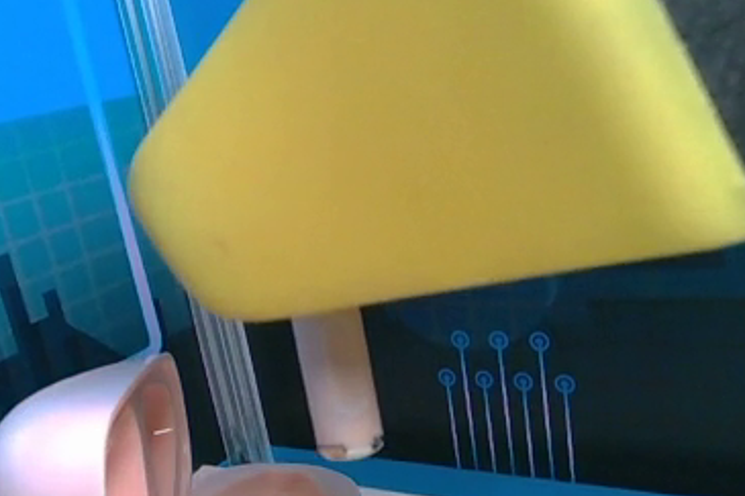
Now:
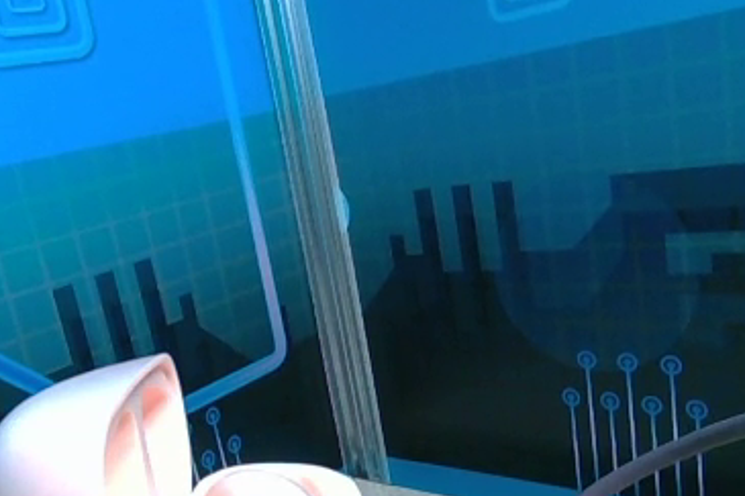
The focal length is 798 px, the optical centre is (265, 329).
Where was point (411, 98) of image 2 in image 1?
hidden
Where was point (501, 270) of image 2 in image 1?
hidden
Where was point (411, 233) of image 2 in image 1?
hidden
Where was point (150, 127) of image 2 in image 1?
[0, 113]
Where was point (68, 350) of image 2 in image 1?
out of view
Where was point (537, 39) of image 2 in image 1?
hidden
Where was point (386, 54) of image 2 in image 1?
hidden
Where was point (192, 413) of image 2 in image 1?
hidden
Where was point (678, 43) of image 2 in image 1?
hidden
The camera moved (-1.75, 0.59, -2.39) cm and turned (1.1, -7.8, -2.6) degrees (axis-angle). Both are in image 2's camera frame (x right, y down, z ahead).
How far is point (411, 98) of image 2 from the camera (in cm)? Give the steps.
Same point in image 1: hidden, so can't triangulate
Estimated depth ≈ 76.4 cm
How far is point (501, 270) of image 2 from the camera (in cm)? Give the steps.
Same point in image 1: hidden, so can't triangulate
Estimated depth ≈ 75.6 cm
